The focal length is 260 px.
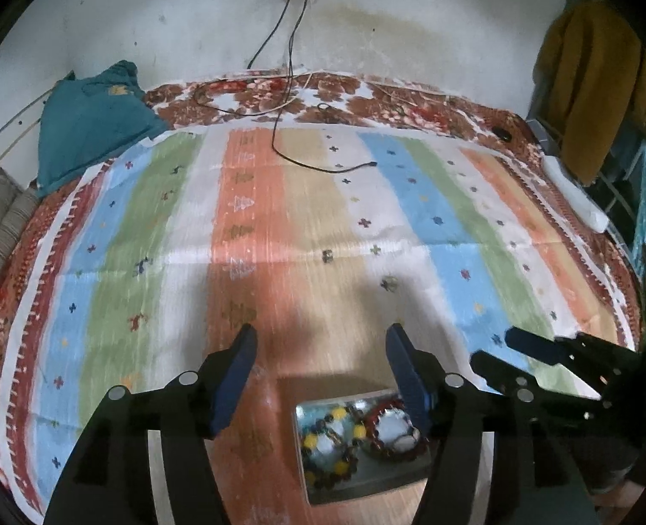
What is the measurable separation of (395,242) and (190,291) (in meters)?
0.298

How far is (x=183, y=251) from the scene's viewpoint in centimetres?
32.6

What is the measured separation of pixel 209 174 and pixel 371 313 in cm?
37.8

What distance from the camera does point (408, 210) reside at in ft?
1.448

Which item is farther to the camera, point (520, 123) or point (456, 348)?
point (520, 123)

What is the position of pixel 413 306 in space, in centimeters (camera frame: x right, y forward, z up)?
(11.9, 32.6, -5.7)

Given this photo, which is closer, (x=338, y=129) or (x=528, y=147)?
(x=338, y=129)

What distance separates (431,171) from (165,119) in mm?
733

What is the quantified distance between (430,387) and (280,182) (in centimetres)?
42.9

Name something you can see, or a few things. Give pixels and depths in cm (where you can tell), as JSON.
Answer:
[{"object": "dark red beaded bracelet", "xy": [395, 435]}, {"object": "black cable", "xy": [320, 169]}, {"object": "teal garment", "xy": [91, 121]}, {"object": "shallow metal tin", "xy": [315, 494]}, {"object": "striped cloth", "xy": [248, 248], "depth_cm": 34.9}]

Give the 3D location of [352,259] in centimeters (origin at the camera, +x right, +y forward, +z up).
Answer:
(4.1, 36.2, 0.4)

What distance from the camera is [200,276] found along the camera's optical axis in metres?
0.309

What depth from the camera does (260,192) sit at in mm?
424

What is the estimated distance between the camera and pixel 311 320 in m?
0.299

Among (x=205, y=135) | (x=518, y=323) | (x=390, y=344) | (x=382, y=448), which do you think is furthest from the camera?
(x=205, y=135)

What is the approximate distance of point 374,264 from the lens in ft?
1.182

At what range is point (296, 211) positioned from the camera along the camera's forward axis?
0.408 metres

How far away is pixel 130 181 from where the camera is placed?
41.2cm
